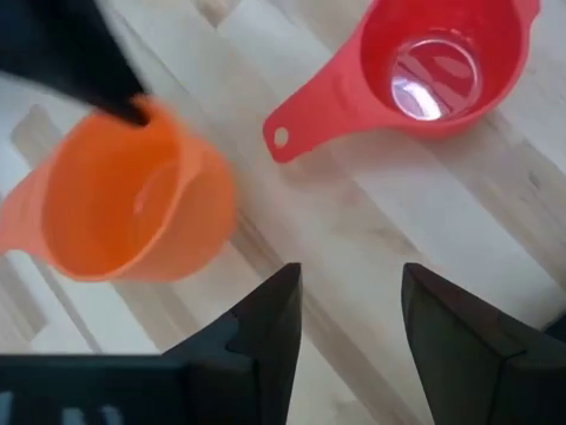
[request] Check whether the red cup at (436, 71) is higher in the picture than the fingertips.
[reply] Yes.
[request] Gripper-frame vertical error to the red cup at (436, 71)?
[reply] Go 5.6 centimeters up.
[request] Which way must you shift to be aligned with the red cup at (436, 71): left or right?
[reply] I'm going with right.
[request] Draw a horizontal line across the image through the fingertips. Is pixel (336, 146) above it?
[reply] Yes.
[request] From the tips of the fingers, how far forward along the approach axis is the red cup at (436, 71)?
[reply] Approx. 14.2 centimeters.
